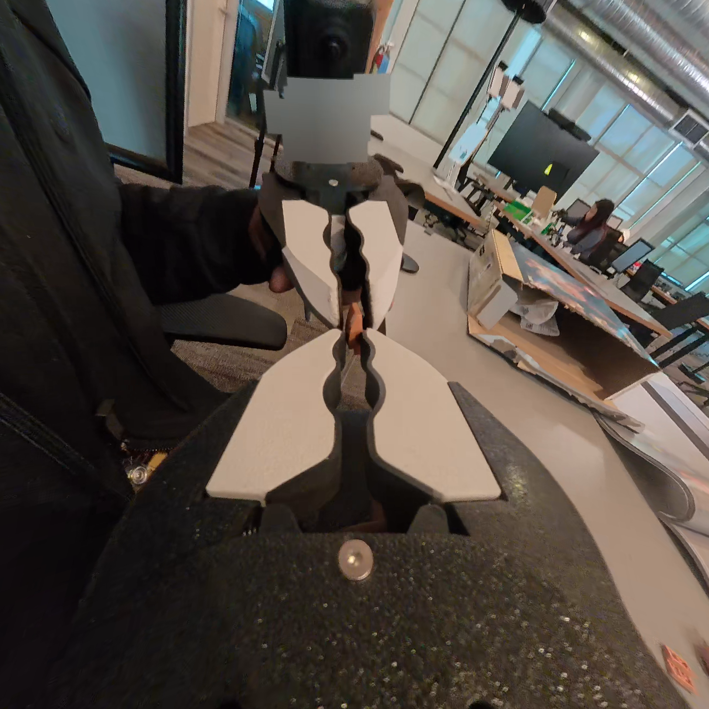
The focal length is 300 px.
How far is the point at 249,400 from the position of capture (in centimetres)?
8.7

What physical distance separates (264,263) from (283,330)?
15.6 centimetres

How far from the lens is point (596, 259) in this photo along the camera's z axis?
384.7 centimetres

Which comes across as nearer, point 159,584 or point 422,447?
point 159,584

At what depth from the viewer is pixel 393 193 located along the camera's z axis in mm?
199

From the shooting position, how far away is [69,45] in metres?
0.40

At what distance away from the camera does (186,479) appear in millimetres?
65

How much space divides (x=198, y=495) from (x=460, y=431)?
2.51 inches

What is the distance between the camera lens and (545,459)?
0.29 metres

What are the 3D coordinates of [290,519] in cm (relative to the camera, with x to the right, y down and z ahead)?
(-1.3, 3.2, 5.8)

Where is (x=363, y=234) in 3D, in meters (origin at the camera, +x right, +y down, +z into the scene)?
(0.005, -0.069, 0.172)

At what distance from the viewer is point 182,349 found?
118.8 cm

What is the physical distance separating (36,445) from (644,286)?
17.682 feet

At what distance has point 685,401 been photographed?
62.4 cm

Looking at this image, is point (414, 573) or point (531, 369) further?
point (531, 369)

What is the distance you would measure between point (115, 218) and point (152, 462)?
0.489 ft

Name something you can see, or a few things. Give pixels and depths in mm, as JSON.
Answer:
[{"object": "open cardboard box", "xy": [537, 326], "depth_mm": 503}, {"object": "booklet", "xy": [672, 498], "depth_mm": 331}]

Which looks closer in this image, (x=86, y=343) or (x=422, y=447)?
(x=422, y=447)
